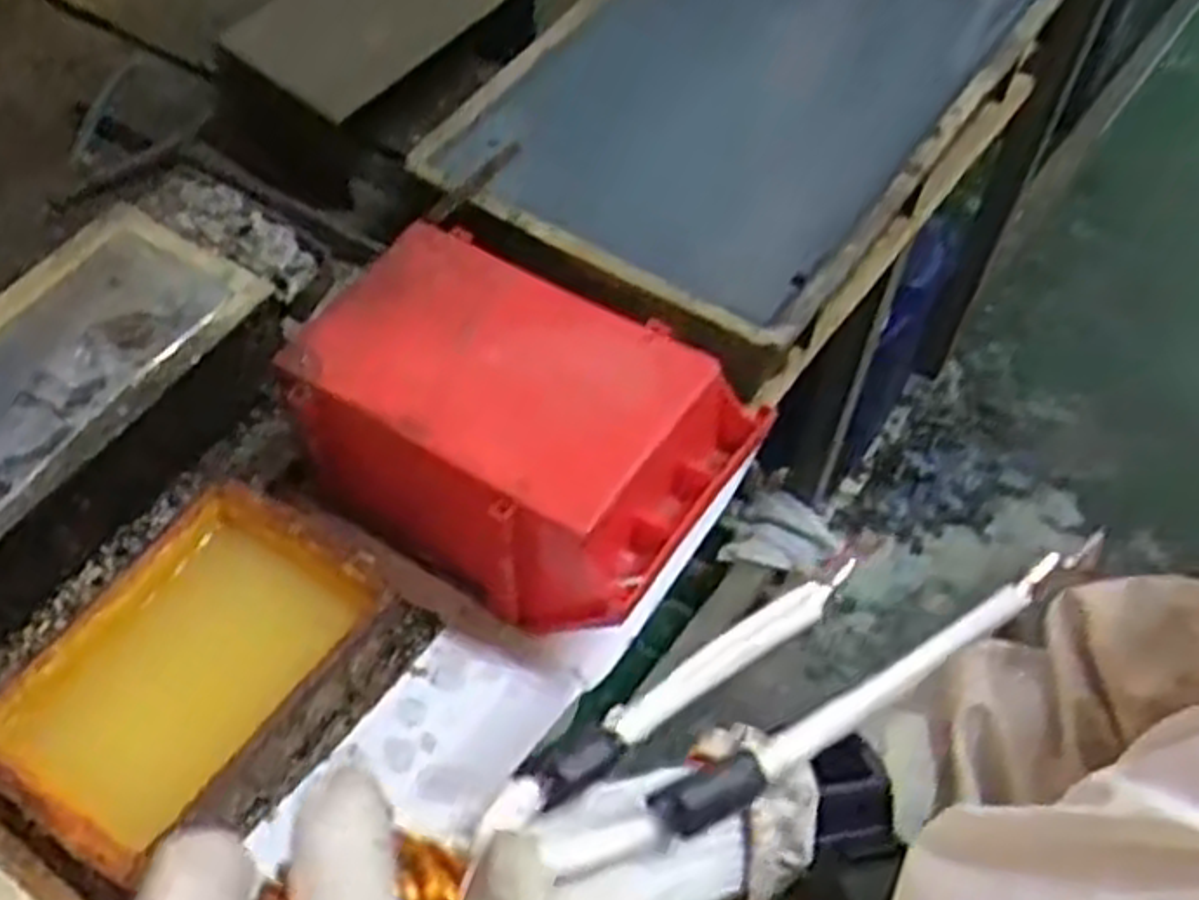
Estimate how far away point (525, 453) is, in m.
0.604
